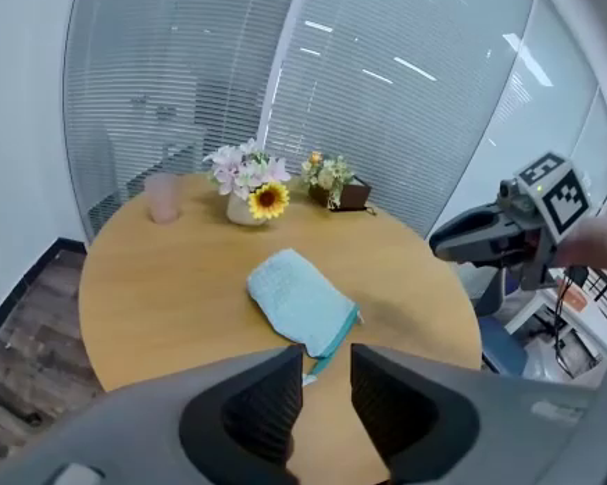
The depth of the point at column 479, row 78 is 67.2 centimetres.
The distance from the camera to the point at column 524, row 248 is 16.3 centimetres.
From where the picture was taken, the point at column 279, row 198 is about 48.3 centimetres away.
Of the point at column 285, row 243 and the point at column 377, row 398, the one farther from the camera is the point at column 285, row 243.
